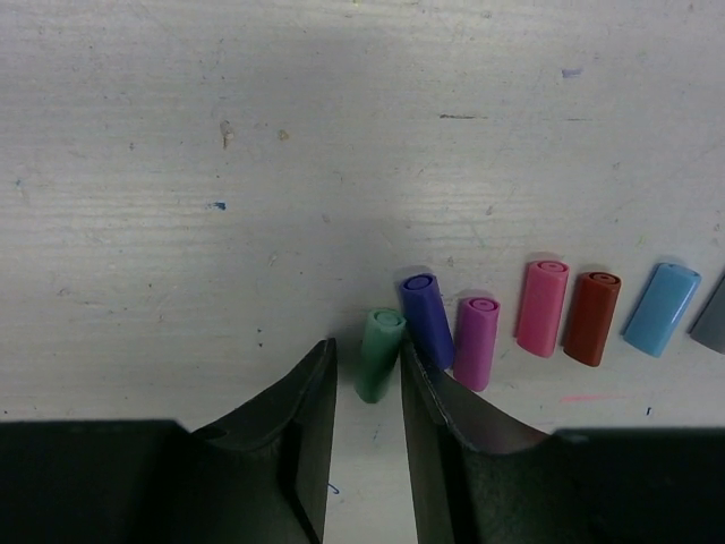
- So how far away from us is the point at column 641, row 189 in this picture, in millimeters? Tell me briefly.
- Looks like 136 millimeters.
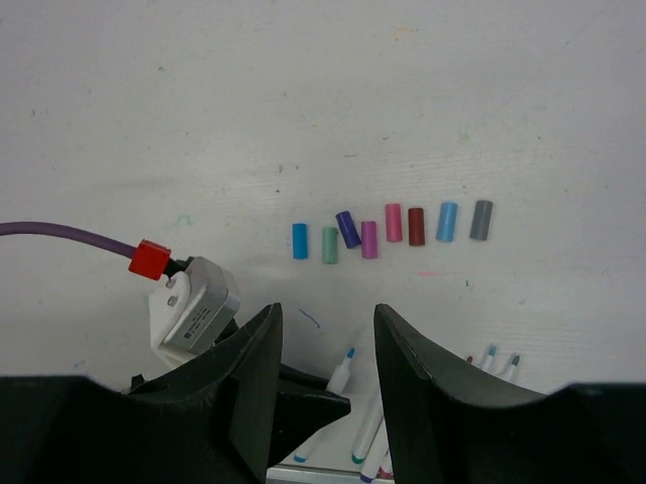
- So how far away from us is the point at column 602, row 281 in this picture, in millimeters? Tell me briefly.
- Looks like 293 millimeters.
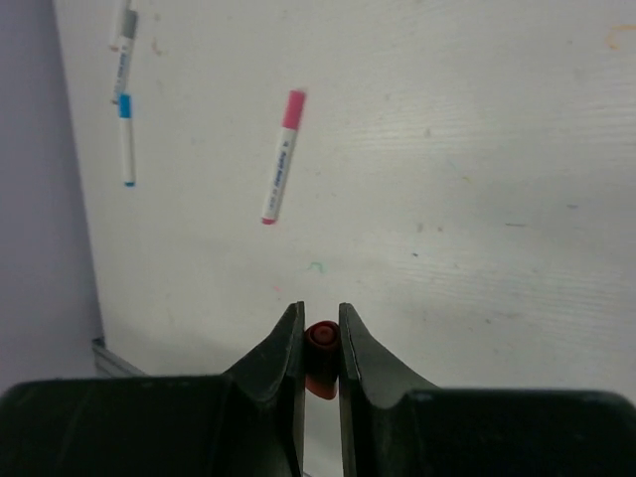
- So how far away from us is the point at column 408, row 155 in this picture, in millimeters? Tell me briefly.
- Looks like 274 millimeters.
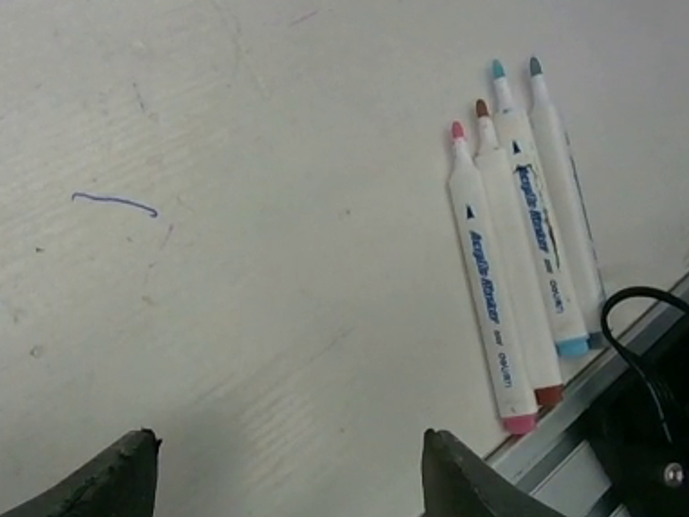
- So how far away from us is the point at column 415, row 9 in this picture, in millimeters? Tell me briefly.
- Looks like 263 millimeters.
